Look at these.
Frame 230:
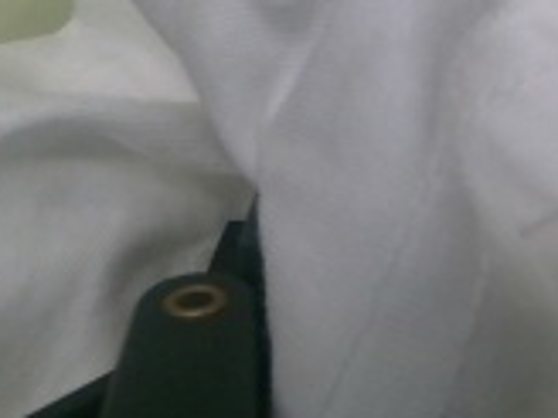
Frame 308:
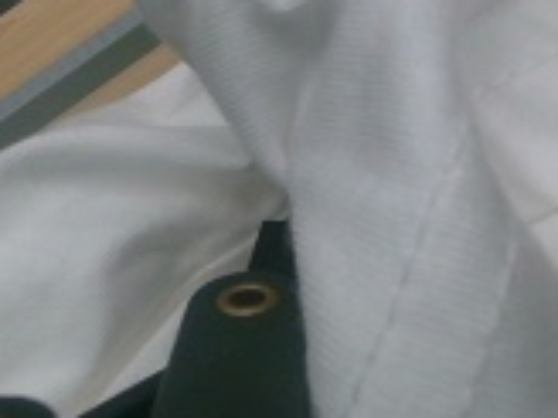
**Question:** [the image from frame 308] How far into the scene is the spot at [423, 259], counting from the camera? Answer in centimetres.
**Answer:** 6.8

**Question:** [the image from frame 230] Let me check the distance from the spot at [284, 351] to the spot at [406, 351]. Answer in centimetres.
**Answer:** 1.3

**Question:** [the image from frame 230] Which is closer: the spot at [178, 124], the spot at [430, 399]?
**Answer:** spot at [430, 399]

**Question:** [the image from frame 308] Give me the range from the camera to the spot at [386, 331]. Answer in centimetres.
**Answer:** 6.8

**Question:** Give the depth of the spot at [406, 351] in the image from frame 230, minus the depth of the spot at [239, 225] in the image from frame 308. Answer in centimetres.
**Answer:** -6.1

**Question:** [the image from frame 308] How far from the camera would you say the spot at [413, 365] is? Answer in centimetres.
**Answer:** 6.6

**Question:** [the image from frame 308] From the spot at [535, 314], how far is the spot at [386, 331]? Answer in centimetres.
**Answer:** 1.4

